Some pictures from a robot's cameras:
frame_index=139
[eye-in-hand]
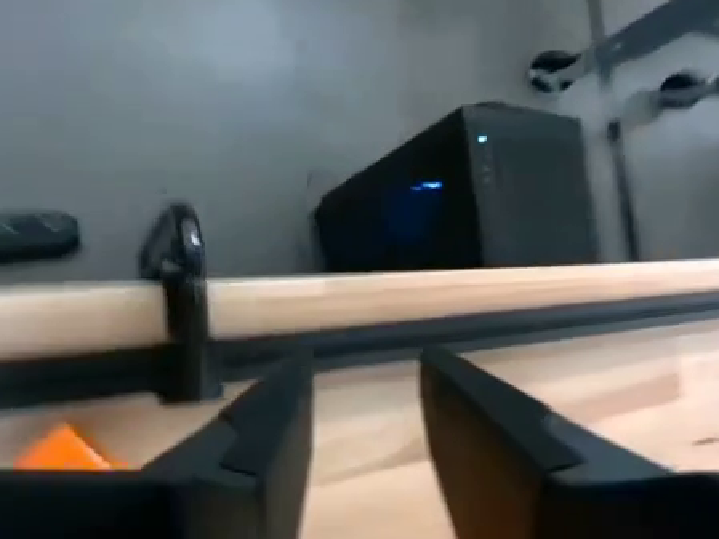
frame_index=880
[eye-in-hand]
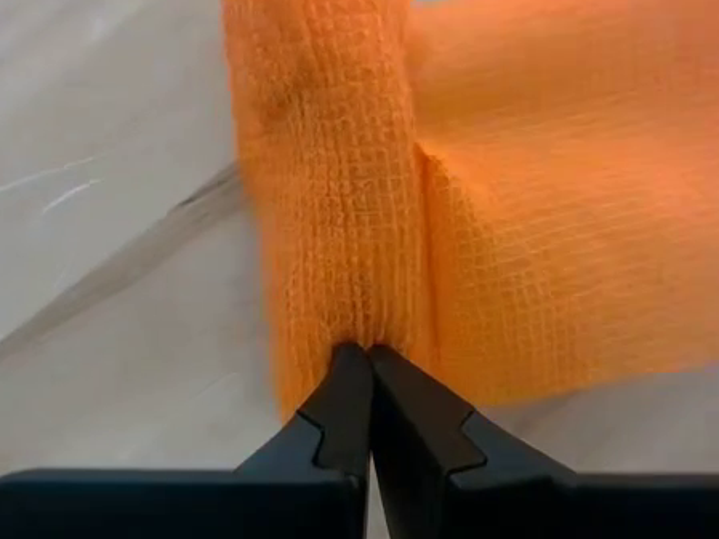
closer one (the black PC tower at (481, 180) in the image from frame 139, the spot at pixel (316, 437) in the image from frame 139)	the spot at pixel (316, 437) in the image from frame 139
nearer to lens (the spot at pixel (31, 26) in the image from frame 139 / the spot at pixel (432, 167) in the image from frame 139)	the spot at pixel (432, 167) in the image from frame 139
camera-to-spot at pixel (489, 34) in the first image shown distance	55.6 in
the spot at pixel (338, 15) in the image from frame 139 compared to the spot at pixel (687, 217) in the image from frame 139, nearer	the spot at pixel (338, 15) in the image from frame 139
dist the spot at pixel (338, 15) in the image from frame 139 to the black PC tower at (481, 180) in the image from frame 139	28.2 in
